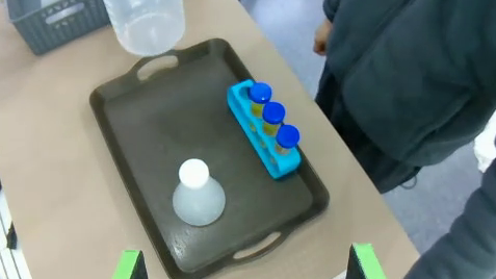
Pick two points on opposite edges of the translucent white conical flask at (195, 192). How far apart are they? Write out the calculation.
Physical span ~ 7.6 cm
Opposite edges: (175, 192), (224, 192)
Apparent span = 224 - 175 = 49 px
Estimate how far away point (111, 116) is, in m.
0.67
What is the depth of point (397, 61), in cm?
53.1
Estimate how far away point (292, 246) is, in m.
0.59
